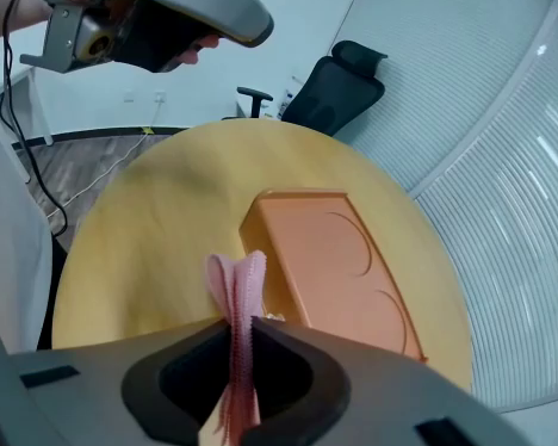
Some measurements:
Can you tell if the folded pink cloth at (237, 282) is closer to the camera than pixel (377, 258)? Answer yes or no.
yes
